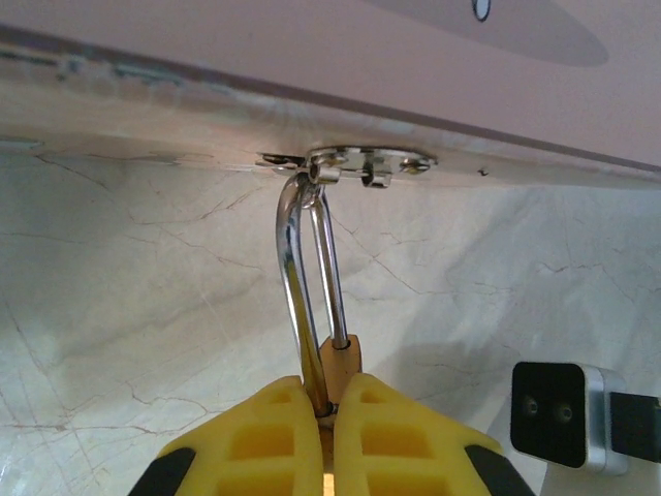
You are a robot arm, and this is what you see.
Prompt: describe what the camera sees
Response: Yellow gripper fingers hold a padlock whose long metal shackle is at a small metal fitting on a pinkish object, over a pale veined surface.

Prompt: How much distance lies between the point at pixel (309, 42) and the surface at (579, 285), point to point, in cm? Digits only.
Response: 26.1

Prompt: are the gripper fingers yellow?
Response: Yes, they're yellow.

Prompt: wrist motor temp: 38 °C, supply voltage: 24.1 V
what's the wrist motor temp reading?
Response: 38 °C

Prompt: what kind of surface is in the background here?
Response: A pale, marble-look surface with thin reddish-brown veins.

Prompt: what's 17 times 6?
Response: 102

